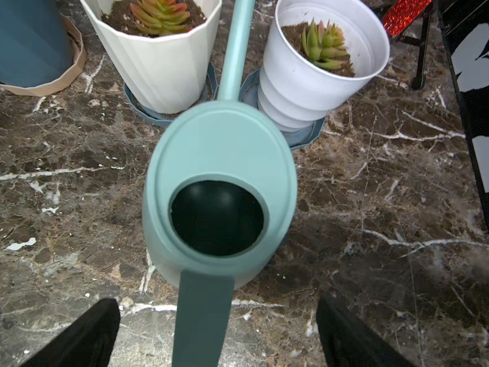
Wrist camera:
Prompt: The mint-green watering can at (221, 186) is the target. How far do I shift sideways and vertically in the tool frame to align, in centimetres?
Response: 0.2 right, 3.8 up

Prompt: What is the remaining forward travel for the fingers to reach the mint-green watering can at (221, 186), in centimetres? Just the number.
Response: 3.9

